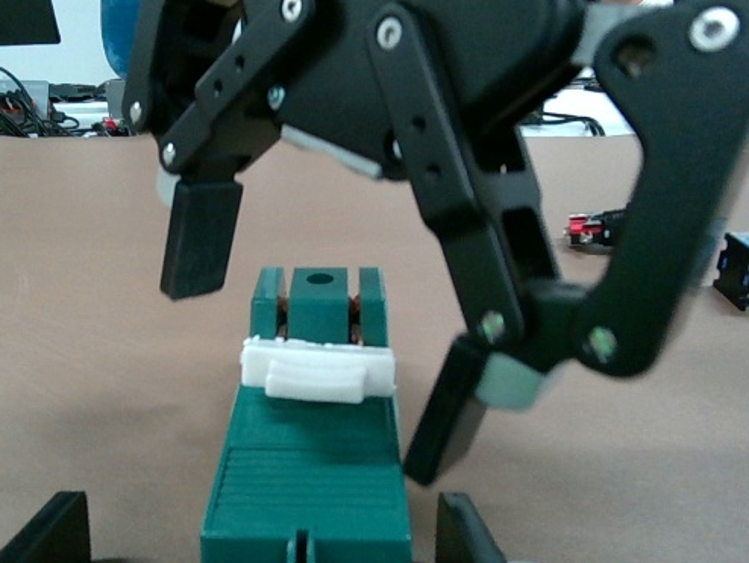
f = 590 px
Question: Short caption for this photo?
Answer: Black robot gripper above a green device

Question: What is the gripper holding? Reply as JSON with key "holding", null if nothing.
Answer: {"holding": null}

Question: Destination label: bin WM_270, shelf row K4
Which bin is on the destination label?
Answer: WM_270

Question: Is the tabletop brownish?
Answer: Yes, it is.

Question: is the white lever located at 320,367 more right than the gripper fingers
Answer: Yes

